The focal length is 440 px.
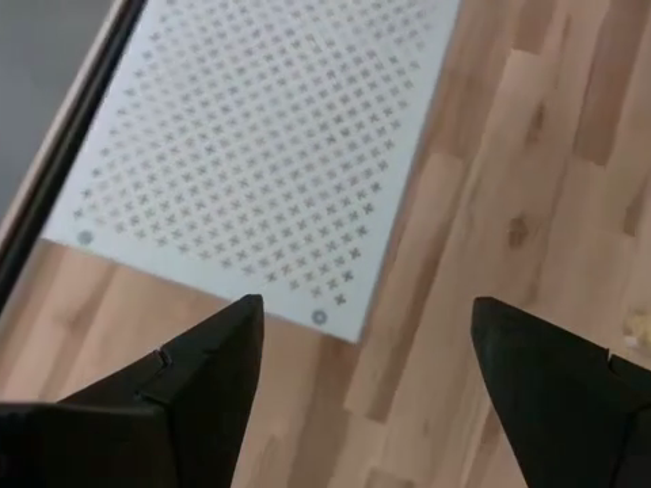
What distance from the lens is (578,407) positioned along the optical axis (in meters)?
0.068

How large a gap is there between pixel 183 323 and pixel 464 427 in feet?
0.963

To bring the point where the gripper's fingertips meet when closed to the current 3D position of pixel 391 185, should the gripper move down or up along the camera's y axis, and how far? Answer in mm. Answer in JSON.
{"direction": "up", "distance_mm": 60}

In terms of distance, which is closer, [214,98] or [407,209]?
[214,98]

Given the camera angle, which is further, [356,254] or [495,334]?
[356,254]

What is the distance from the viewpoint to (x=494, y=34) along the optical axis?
488 mm

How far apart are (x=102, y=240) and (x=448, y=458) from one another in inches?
14.01

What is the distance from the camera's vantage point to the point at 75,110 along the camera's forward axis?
0.480 m

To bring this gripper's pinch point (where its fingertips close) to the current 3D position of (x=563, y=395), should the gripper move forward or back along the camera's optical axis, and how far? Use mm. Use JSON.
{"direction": "back", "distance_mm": 37}

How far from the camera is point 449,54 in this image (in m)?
0.486

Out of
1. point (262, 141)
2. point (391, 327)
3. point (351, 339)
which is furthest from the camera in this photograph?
point (391, 327)

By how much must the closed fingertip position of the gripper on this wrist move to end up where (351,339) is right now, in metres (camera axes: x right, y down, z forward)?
(0.006, 0.042, 0.173)

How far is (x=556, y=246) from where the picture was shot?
1.451 ft

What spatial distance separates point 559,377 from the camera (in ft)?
0.239

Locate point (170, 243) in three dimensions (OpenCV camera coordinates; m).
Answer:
(-0.106, 0.000, 0.301)

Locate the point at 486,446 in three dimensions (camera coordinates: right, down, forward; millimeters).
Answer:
(152, 192, 411)

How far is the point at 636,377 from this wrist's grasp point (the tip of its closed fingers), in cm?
5.7

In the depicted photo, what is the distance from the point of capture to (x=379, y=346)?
432mm

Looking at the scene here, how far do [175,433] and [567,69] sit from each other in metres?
0.549

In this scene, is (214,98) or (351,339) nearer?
(351,339)

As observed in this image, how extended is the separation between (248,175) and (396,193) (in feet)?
0.338

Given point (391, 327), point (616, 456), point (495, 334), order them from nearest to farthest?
1. point (616, 456)
2. point (495, 334)
3. point (391, 327)

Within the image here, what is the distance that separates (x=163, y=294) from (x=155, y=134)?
193mm

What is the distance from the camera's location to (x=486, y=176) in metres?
0.459

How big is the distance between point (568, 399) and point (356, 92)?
0.917ft

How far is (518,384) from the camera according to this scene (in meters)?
0.086

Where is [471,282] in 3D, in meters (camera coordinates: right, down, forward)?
(0.147, 0.039, 0.440)
